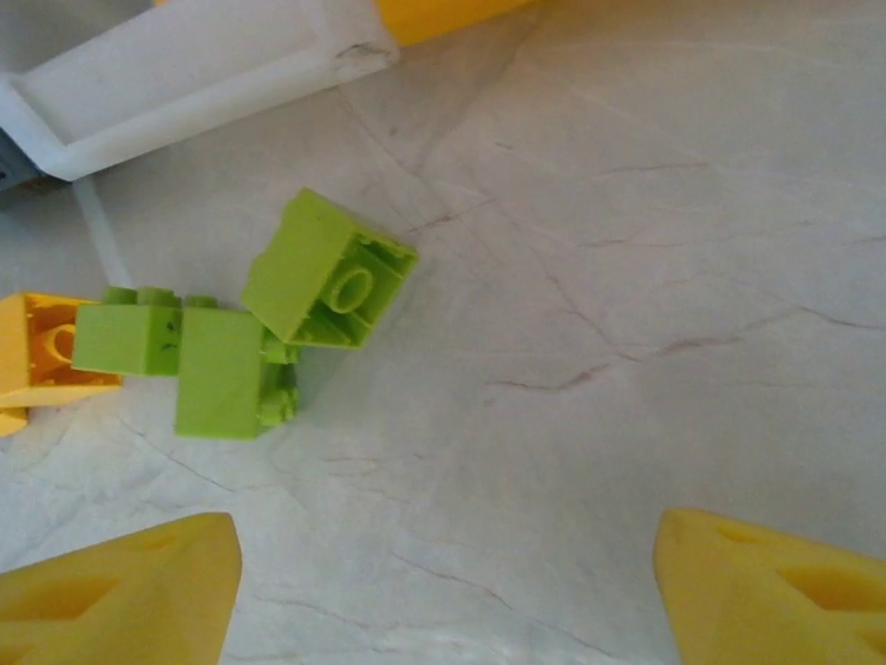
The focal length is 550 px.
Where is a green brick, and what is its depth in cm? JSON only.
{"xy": [327, 277], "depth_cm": 12.0}
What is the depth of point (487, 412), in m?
0.135
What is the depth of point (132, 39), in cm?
13.2
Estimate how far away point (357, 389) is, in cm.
15.1
